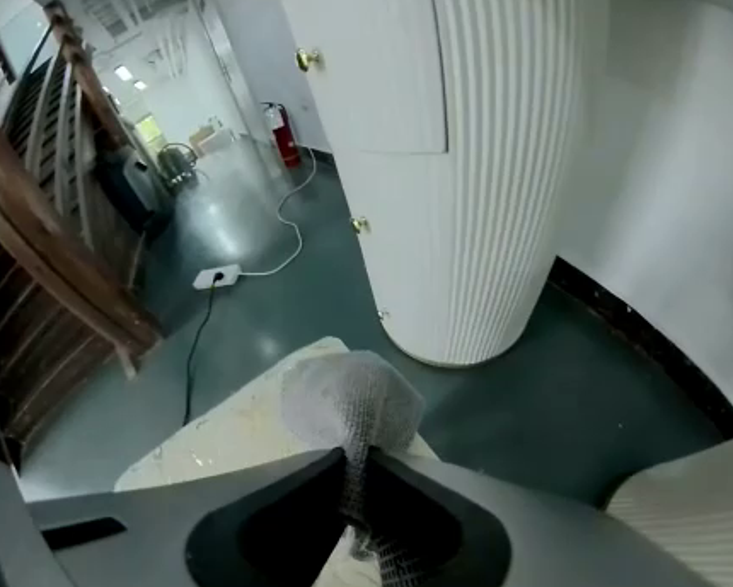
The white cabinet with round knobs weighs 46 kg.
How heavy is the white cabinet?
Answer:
The white cabinet weighs 46 kg.
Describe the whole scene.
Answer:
A gripper holds a bunched greyish mesh cloth above a pale board or surface. Behind it are a white cabinet with brass-coloured knobs, a dark green floor with a power strip, and a wooden railing on the left. A red fire extinguisher stands against the wall further back.
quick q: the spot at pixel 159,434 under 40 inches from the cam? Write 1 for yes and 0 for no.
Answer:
1
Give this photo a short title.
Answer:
Gripper holding cloth in a hallway
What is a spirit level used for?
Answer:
It is used to check whether a surface is perfectly horizontal or vertical.
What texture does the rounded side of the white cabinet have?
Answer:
It has vertical ribs running along it.
